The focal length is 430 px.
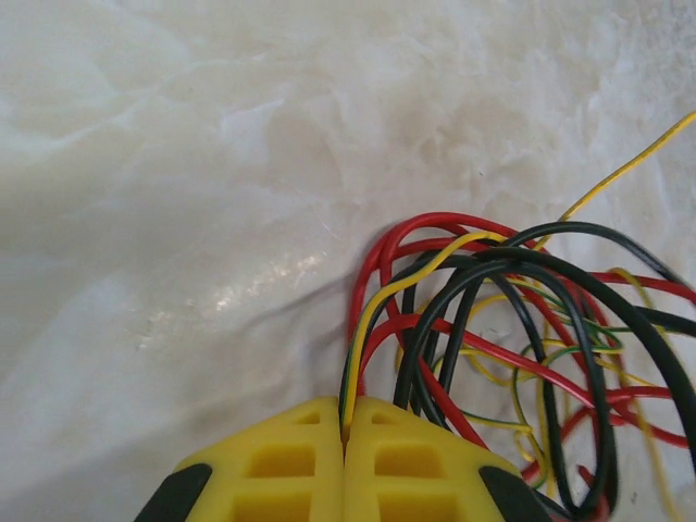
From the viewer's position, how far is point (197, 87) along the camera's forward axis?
10.1cm

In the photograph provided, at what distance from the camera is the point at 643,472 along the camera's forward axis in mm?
188

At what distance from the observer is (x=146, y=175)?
0.300 feet

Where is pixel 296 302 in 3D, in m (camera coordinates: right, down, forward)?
(-0.011, 0.010, 0.107)

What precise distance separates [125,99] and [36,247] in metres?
0.036

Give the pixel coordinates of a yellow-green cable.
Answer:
(375, 305)

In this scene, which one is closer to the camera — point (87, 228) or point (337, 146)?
point (87, 228)

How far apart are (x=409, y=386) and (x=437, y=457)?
0.104ft

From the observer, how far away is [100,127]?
0.088 m

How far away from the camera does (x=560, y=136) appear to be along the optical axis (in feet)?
0.633

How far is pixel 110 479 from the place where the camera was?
0.261 feet

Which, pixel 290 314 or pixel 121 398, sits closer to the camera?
pixel 121 398

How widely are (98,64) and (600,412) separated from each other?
0.150 metres

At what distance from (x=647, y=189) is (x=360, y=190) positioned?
206mm

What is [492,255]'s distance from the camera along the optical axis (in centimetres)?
11.1

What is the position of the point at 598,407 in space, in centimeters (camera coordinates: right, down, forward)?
(7.0, 3.9, 11.6)

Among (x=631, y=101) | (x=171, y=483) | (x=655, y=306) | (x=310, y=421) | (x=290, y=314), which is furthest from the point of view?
(x=631, y=101)

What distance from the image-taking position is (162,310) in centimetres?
8.9
